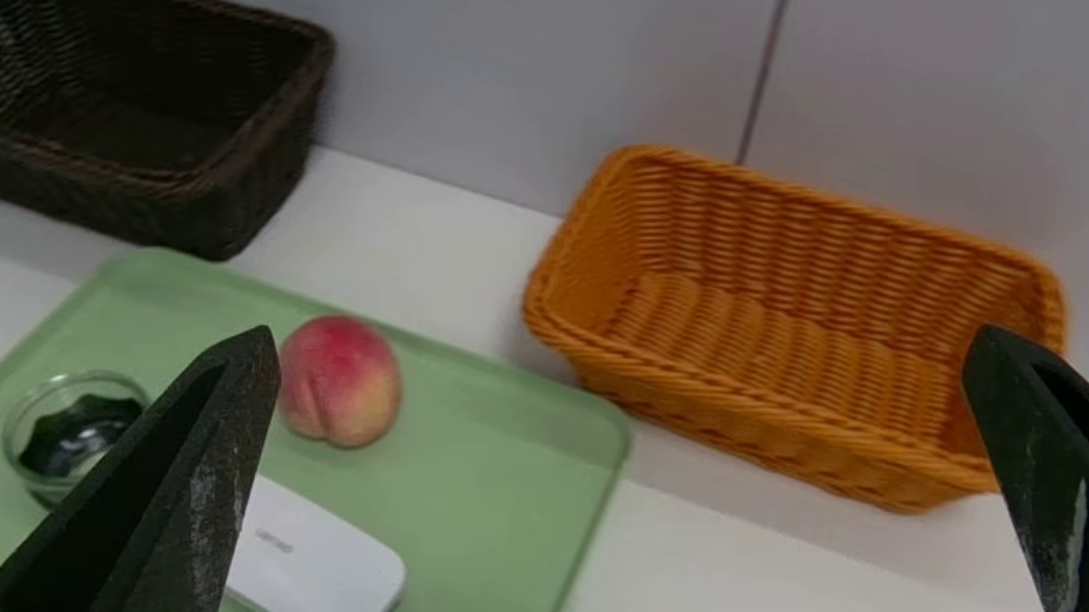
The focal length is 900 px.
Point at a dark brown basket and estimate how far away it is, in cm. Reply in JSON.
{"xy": [105, 92], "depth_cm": 72.9}
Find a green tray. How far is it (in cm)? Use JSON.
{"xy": [481, 486], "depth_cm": 51.8}
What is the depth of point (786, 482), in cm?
53.5
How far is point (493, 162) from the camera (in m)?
0.668
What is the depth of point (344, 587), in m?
0.445
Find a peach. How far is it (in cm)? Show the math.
Position in the image: (340, 364)
Edge pixels: (340, 316), (340, 446)
Size in pixels = 446 - 316 = 130 px
Actual size ≈ 7.3 cm
Distance from the camera = focal length · actual size / size in pixels = 900 · 7.3 / 130 = 50.5 cm
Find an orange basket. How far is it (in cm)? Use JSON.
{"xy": [764, 309], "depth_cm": 62.3}
